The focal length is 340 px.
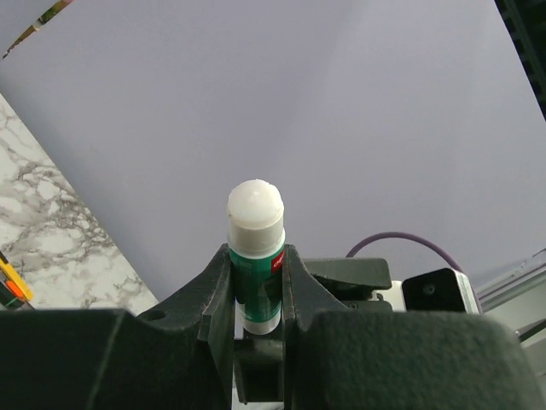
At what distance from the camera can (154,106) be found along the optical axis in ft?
2.401

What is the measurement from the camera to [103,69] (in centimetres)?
72.0

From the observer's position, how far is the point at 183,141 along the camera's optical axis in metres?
0.746

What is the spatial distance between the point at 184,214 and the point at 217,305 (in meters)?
0.727

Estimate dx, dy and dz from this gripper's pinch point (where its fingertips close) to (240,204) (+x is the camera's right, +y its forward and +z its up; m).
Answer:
(-0.004, -0.045, 0.020)

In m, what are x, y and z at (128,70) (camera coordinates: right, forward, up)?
(-0.319, 0.718, 0.300)

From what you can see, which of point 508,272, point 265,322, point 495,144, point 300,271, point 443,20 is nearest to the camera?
point 300,271

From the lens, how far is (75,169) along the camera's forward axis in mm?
762

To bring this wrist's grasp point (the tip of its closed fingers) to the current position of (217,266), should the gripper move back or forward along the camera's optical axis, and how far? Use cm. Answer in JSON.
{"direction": "back", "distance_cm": 3.5}

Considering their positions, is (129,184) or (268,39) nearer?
(268,39)

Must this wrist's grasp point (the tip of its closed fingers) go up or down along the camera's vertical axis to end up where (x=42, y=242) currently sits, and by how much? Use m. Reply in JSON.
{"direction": "down", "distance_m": 0.040}

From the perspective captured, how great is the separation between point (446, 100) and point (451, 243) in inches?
12.62

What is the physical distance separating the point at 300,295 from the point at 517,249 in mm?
881

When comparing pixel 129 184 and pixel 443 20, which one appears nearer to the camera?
pixel 443 20

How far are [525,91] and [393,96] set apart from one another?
0.263 meters

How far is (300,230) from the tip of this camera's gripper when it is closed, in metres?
0.639

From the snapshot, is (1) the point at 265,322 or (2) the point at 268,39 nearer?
(1) the point at 265,322

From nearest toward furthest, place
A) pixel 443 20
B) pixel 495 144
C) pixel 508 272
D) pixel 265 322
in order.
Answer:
pixel 265 322 → pixel 443 20 → pixel 495 144 → pixel 508 272

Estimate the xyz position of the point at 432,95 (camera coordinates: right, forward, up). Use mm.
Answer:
(325, 690, 237)

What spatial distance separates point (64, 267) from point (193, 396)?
656 millimetres

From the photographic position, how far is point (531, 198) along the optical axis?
0.735 m

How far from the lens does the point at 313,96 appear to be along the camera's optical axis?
27.97 inches

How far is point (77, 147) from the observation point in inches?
29.81

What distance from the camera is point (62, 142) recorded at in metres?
0.755

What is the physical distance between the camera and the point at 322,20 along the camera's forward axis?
672mm

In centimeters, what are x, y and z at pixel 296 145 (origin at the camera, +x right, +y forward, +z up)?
(4.5, 73.8, 14.0)
